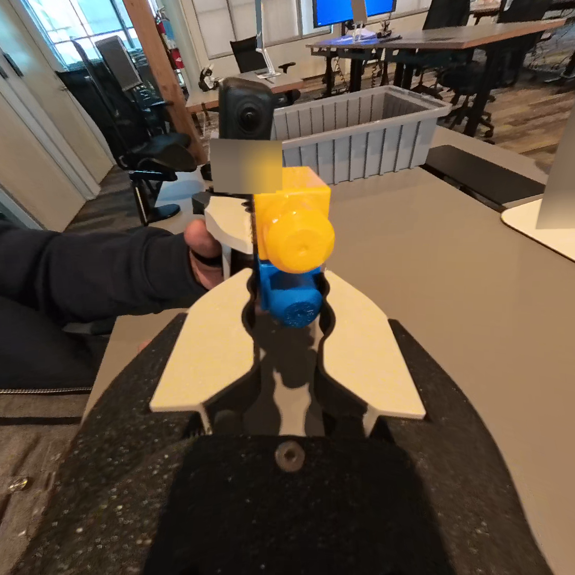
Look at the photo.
How far away does the spot at pixel column 485, row 290 sit from the point where this was shot? ~28 cm.
In terms of distance from the camera, does the spot at pixel column 510, row 113 exceed the spot at pixel column 89, row 400? Yes.
The spot at pixel column 552, row 513 is how far from the camera? ~16 cm.
100 cm: is the spot at pixel column 457, row 70 farther than that from the camera? Yes.
Say the depth of the spot at pixel column 417, row 418. ~6 cm.
Is the gap between the camera and the spot at pixel column 356, row 136 smaller than 26 cm? No.
Give the 3D distance separating the spot at pixel column 89, row 400 and the spot at pixel column 457, row 70. ~322 cm.
